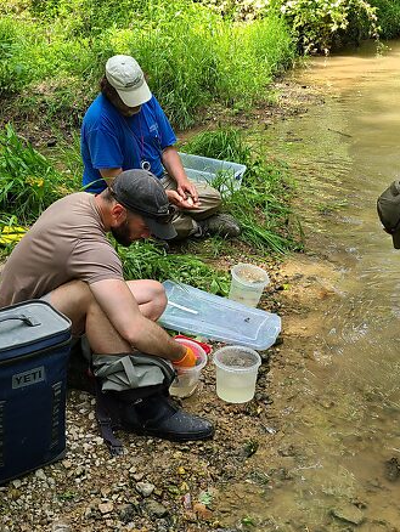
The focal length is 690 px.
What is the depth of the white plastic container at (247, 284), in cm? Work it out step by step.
Edges: (249, 263), (249, 306)
Actual size ≈ 24.9 cm
Size in pixels = 306 − 263 = 43 px
Depth = focal length × actual size / size in pixels = 690 × 24.9 / 43 = 399.6 cm
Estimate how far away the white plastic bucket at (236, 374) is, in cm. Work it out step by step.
Edges: (236, 345), (236, 404)
Actual size ≈ 28.0 cm
Size in pixels = 404 − 345 = 59 px
Depth = focal length × actual size / size in pixels = 690 × 28.0 / 59 = 327.5 cm
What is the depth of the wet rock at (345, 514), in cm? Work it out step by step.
Edges: (331, 509), (363, 520)
Actual size ≈ 13.4 cm
Size in pixels = √((363 − 331)² + (520 − 509)²) = 34 px
Depth = focal length × actual size / size in pixels = 690 × 13.4 / 34 = 271.9 cm
